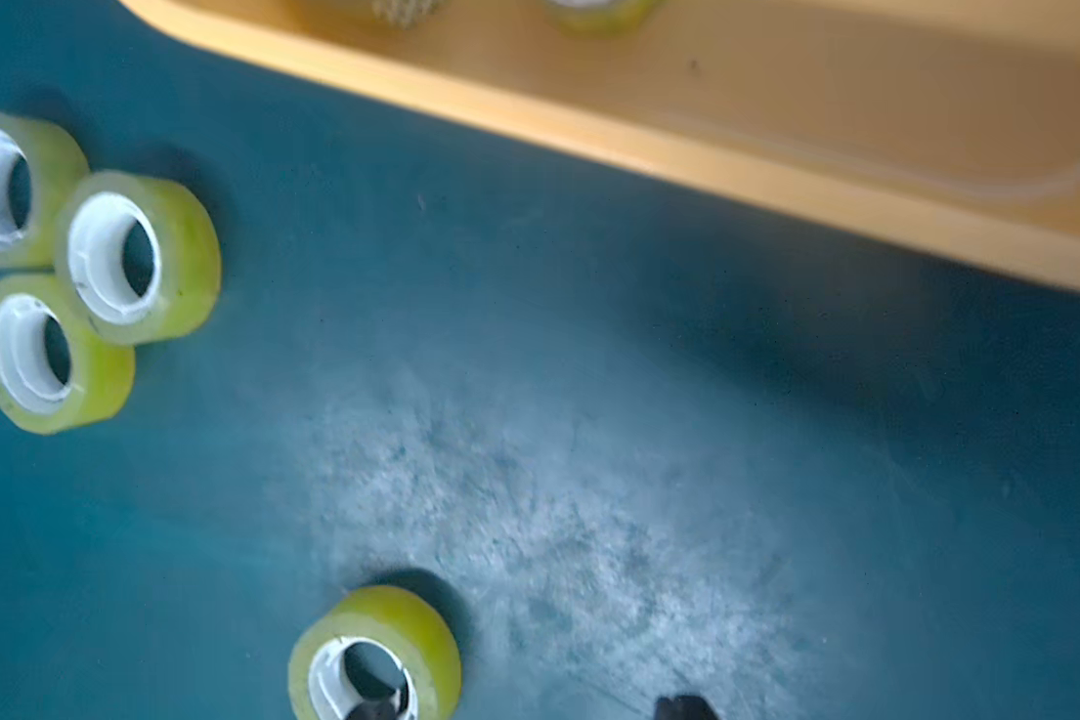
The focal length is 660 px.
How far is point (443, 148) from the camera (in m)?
0.18
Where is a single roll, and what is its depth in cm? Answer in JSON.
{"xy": [384, 629], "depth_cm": 18.8}
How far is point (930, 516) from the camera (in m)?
0.16
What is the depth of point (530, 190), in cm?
17.7
